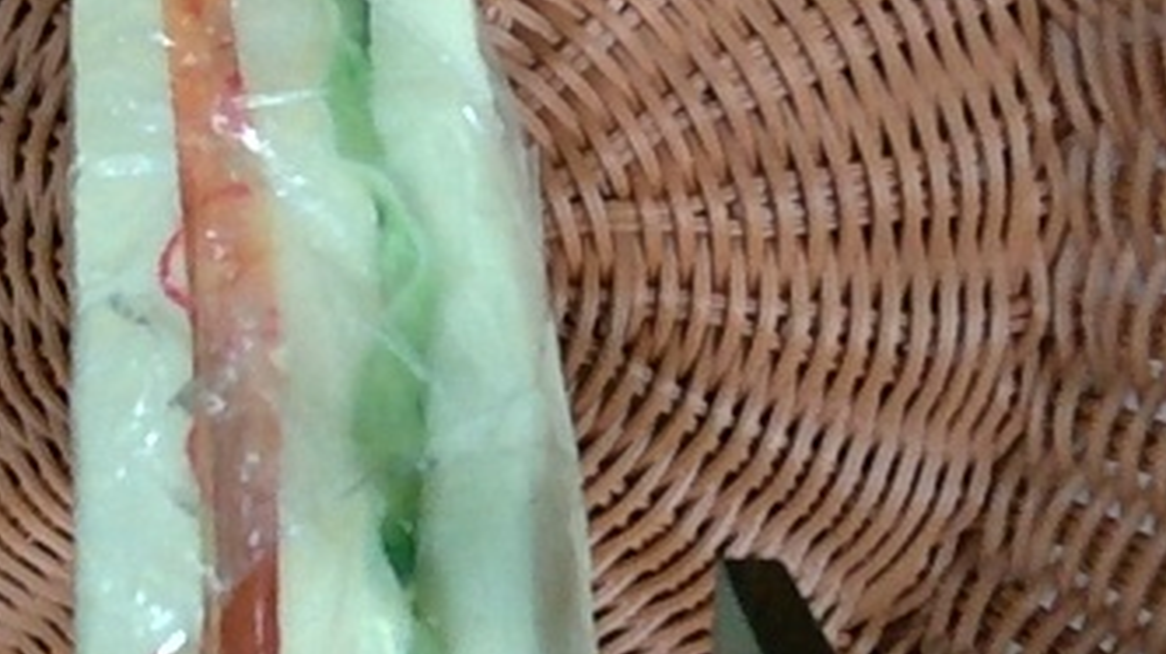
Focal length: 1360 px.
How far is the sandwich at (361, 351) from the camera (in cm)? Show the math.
Physical size ≈ 5.0 cm
Edges: (74, 355), (557, 349)
Size in pixels = √((557 - 74)² + (355 - 349)²) = 483 px
Distance from the camera = focal length · physical size / size in pixels = 1360 · 5.0 / 483 = 14.1 cm
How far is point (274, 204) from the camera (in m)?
0.15
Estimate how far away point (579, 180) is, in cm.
21.7
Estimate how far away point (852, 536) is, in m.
0.23
